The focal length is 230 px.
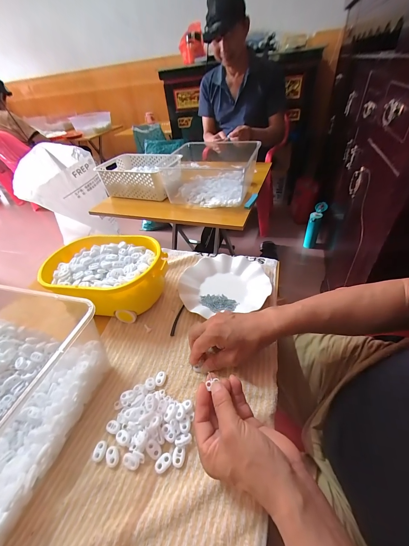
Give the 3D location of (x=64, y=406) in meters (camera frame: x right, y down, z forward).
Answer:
(-0.184, 0.175, 0.304)

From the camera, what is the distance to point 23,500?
25.9 cm

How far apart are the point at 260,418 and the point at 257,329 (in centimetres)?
11.7

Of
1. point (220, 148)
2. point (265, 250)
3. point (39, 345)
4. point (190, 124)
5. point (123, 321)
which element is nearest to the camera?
point (39, 345)

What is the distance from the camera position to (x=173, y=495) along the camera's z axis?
26.4cm

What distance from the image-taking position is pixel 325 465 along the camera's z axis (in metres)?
0.334

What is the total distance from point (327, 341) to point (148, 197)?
76.1cm

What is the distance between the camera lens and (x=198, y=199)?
0.843m

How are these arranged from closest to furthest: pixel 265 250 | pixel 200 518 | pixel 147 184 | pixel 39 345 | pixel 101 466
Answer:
pixel 200 518 → pixel 101 466 → pixel 39 345 → pixel 147 184 → pixel 265 250

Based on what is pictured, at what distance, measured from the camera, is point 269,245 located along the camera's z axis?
4.448ft

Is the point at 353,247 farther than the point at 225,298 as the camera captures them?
Yes

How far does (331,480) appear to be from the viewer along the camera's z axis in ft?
1.055

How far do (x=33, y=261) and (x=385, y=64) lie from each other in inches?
86.74

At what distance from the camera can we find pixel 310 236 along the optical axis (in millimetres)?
1355

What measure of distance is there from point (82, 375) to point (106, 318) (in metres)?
0.154

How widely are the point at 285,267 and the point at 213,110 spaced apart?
3.064 feet

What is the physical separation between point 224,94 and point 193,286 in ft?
3.847

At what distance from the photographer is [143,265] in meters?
0.449

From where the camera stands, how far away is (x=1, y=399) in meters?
0.344

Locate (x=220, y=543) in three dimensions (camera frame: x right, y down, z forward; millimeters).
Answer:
(16, 276, 237)

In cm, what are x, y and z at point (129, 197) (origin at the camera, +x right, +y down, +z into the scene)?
(-29.9, -30.1, 92.1)

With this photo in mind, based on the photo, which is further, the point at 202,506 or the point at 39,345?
the point at 39,345

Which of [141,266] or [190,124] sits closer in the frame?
[141,266]
